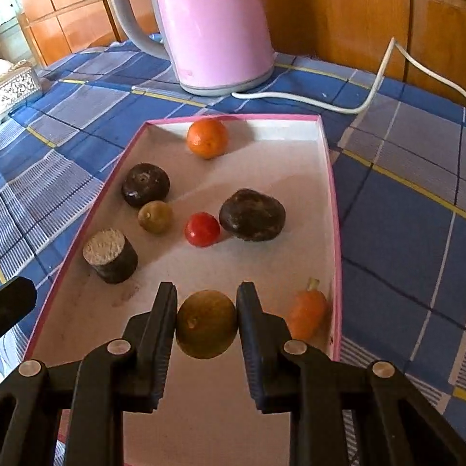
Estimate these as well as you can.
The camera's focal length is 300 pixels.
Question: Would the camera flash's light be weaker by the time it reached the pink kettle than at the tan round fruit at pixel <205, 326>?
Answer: Yes.

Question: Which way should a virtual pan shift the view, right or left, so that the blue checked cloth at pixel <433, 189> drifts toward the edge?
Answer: Left.

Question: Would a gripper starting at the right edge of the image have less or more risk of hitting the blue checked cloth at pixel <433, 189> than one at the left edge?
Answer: More.

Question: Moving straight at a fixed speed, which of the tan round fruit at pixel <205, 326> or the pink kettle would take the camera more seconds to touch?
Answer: The pink kettle.

